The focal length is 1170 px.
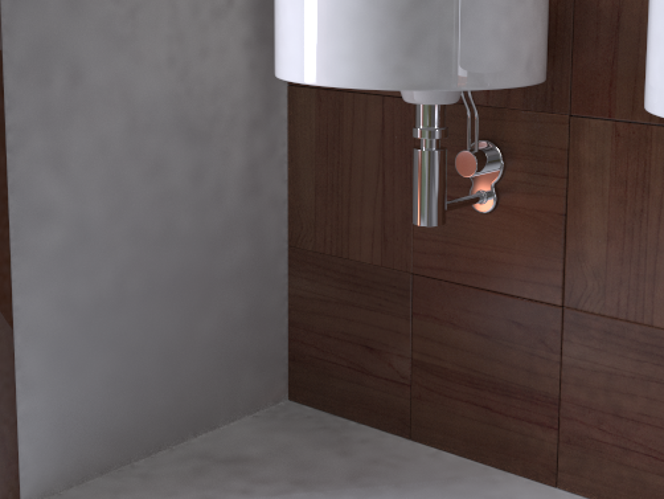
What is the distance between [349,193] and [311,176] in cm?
10

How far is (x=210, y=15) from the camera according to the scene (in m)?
2.08

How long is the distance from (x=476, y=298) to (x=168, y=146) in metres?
0.60

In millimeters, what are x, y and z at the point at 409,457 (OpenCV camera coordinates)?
(140, 370, 2134)

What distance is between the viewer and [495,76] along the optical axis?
5.27 ft

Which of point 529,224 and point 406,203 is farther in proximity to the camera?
point 406,203

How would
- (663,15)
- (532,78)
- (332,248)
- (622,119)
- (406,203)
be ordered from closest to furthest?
(663,15), (532,78), (622,119), (406,203), (332,248)

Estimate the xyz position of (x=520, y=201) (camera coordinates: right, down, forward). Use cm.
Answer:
(31, -8, 194)

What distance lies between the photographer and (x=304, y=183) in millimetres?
2269

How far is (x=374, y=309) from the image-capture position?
7.23ft

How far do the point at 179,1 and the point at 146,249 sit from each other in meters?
0.43

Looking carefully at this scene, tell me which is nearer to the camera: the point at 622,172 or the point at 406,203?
the point at 622,172

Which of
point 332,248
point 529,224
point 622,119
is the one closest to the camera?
point 622,119

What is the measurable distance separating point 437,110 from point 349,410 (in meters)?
0.72

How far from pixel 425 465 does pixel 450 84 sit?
0.79 m

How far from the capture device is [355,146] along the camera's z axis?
7.10 ft

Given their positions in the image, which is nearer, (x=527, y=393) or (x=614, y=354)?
(x=614, y=354)

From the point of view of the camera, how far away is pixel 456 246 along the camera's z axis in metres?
2.04

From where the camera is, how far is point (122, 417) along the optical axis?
6.88 feet

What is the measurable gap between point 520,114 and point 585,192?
6.7 inches

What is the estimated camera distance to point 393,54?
62.0 inches

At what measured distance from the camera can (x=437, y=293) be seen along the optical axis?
210 cm

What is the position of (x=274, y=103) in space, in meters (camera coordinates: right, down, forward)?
(-0.11, -0.28, 2.24)
